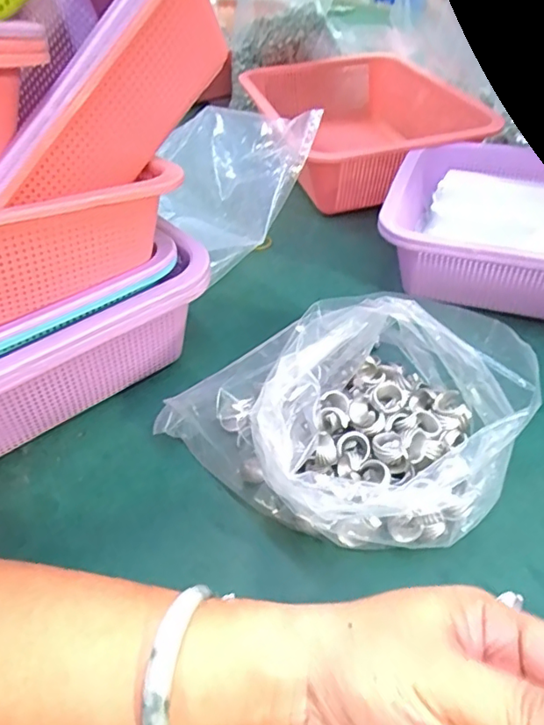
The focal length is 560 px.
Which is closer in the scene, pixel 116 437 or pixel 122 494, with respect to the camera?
pixel 122 494

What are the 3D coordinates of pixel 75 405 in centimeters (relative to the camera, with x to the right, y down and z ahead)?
(-13.6, 3.0, 38.9)

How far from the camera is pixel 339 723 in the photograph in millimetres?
195

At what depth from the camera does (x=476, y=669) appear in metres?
0.18

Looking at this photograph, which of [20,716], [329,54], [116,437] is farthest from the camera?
[329,54]

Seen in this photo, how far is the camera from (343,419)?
0.33 metres

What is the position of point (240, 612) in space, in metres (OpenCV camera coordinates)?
(-0.013, 0.100, 0.225)

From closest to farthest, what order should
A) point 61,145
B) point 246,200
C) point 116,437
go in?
point 61,145 → point 116,437 → point 246,200

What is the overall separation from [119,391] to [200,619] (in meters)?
0.22

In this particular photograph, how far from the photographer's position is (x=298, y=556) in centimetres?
31.9

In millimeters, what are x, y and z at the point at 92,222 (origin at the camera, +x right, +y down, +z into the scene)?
(-100, -78, 312)

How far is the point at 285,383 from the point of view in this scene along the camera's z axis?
319mm

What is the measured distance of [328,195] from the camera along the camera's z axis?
58.1 centimetres

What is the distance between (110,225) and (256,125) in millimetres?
318

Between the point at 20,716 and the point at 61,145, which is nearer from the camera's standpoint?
the point at 20,716

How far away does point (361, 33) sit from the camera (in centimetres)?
88.3

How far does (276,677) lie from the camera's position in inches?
8.16

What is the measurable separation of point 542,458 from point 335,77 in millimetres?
641

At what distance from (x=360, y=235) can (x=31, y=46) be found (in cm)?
39.4

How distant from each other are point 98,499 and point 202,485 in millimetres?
65

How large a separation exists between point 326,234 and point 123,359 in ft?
0.96

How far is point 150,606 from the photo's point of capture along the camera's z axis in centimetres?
23.2

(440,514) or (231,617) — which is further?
(440,514)
